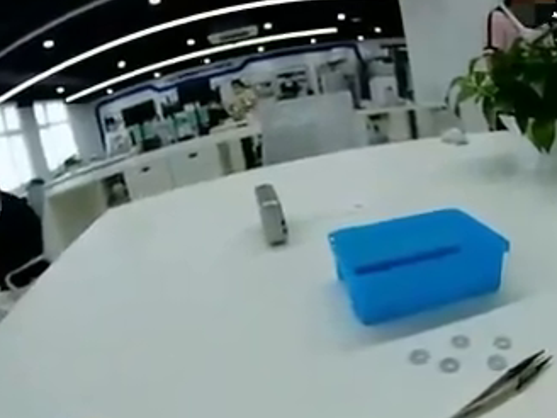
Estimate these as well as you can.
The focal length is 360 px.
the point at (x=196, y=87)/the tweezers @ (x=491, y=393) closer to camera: The tweezers @ (x=491, y=393)
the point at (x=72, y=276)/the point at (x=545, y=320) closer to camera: The point at (x=545, y=320)
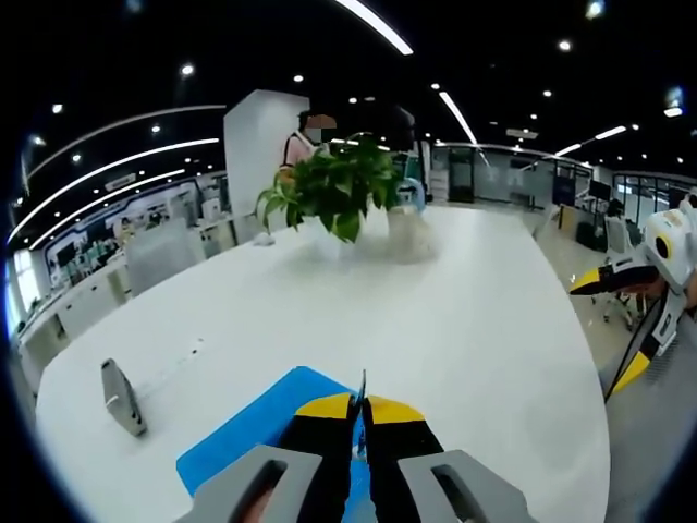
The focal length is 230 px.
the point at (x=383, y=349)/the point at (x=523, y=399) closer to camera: The point at (x=523, y=399)
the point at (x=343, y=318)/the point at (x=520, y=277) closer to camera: The point at (x=343, y=318)
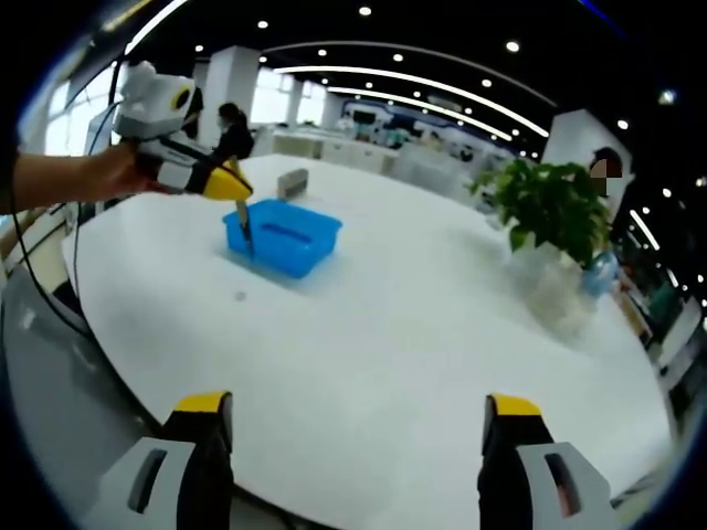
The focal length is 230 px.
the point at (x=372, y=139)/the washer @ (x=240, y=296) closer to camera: The washer @ (x=240, y=296)
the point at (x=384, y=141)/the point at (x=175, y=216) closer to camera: The point at (x=175, y=216)
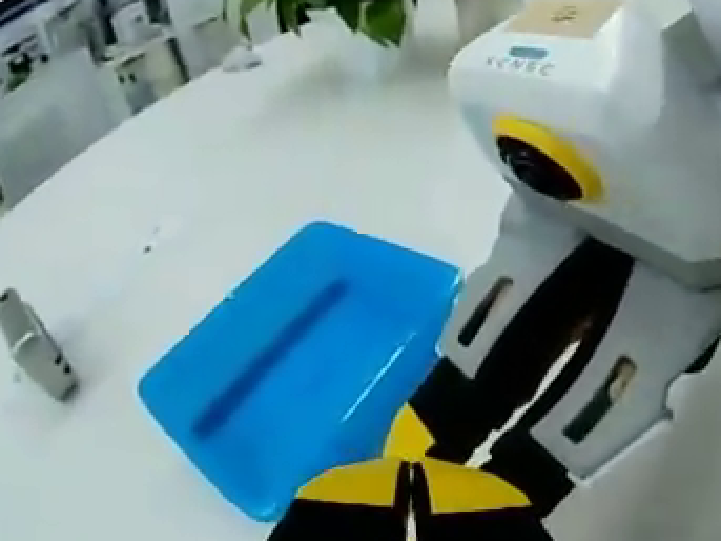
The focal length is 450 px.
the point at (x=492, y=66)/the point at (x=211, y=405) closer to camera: The point at (x=492, y=66)
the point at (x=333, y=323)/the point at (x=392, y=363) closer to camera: The point at (x=392, y=363)
